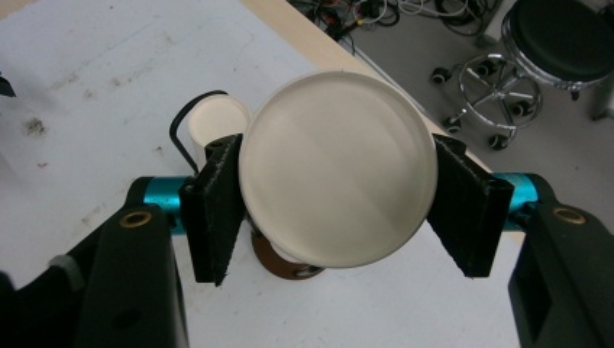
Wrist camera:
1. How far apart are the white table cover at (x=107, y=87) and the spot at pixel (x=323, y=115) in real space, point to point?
about 44.2 cm
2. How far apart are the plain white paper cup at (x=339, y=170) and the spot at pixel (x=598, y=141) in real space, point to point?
about 167.5 cm
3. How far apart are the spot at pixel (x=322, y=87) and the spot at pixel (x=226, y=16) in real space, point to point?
about 46.8 cm
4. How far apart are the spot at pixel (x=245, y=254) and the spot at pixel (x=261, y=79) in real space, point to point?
about 24.9 cm
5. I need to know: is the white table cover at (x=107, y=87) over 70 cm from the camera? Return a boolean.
false
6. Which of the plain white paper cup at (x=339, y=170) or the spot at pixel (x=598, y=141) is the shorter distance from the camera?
the plain white paper cup at (x=339, y=170)
